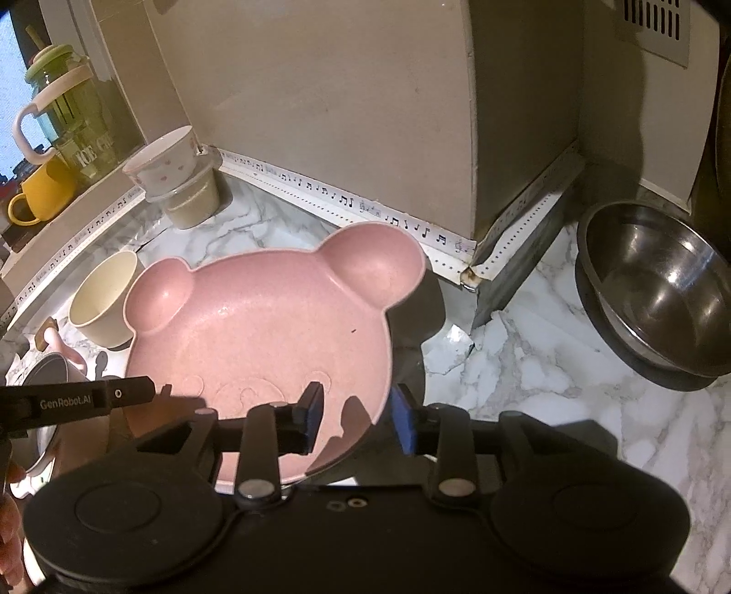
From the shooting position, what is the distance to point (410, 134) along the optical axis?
6.99 inches

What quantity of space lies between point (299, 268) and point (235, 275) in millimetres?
49

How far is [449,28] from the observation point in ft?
0.36

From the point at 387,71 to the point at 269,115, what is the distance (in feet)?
0.53

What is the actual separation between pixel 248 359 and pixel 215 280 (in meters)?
0.06

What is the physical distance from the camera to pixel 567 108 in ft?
0.74

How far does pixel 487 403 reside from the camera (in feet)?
0.69

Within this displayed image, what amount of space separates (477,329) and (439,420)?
0.552 ft

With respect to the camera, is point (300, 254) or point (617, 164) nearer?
point (300, 254)

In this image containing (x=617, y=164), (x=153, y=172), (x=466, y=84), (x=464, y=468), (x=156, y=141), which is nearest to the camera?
(x=464, y=468)

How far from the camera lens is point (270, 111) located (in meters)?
0.26

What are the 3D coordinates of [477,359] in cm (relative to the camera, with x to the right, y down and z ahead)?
(8.5, 3.5, 23.3)

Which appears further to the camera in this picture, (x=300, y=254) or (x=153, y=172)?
(x=153, y=172)

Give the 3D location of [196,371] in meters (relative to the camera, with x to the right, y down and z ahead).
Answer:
(-0.110, 0.042, 0.211)

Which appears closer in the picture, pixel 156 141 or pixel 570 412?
pixel 570 412

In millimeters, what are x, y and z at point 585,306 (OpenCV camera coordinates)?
(190, -3, 240)

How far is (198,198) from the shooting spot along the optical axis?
41.3 centimetres

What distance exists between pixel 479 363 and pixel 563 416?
7.3 cm

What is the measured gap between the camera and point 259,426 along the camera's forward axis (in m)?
0.08

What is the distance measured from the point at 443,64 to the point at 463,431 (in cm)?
15.6

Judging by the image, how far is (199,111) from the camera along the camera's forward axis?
0.38 m

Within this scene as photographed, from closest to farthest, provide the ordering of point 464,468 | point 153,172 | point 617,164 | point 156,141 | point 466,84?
point 464,468 < point 466,84 < point 617,164 < point 153,172 < point 156,141

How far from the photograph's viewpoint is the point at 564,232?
0.29m
